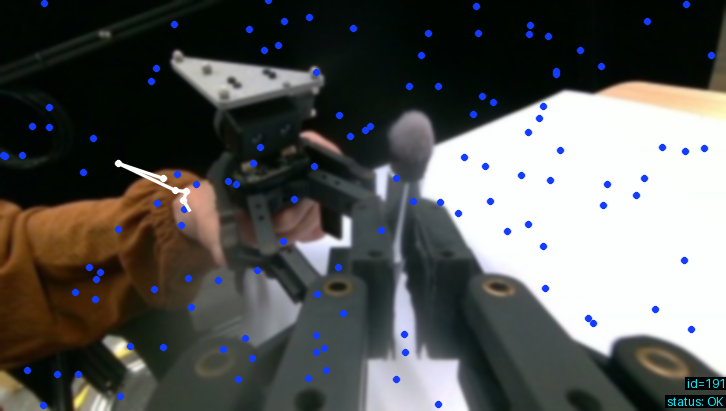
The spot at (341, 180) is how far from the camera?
238 mm

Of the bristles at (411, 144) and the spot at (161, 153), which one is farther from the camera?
the spot at (161, 153)

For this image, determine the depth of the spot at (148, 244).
310 mm

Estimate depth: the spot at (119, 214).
311 mm

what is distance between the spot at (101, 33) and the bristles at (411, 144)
866 mm

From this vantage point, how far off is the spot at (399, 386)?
235 mm

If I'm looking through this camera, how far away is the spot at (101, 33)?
705 mm

